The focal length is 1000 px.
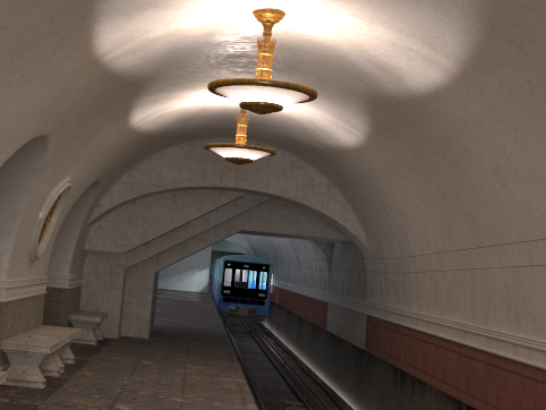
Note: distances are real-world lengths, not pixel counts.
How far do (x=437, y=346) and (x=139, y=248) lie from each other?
26.1 feet

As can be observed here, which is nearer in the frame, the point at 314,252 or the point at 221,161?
the point at 221,161

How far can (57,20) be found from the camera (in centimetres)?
749

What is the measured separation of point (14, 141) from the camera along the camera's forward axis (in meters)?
9.47

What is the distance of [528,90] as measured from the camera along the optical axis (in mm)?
8037

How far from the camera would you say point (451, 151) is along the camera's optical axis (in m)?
10.9

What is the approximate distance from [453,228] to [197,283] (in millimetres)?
44496

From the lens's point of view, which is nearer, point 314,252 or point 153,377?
point 153,377

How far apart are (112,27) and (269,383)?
58.3 feet

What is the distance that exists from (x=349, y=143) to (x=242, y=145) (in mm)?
1909

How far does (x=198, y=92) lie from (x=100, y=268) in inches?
301

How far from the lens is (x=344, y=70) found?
11.0 metres

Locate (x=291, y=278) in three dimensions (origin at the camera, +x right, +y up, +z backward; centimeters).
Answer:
(62, -251, -3516)

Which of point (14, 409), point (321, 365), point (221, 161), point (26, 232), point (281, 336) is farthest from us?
point (281, 336)

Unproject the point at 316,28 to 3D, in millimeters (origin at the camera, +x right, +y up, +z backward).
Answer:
(416, 1689, -9625)

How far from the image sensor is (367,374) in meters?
19.6

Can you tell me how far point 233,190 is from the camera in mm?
19483

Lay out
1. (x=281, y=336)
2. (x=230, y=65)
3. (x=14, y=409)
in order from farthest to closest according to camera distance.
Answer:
(x=281, y=336), (x=230, y=65), (x=14, y=409)

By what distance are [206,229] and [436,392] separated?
24.0ft

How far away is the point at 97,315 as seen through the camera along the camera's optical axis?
61.1ft

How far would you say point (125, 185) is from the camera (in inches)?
730

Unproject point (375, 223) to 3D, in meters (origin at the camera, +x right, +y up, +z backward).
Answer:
(1.72, -0.31, -17.33)
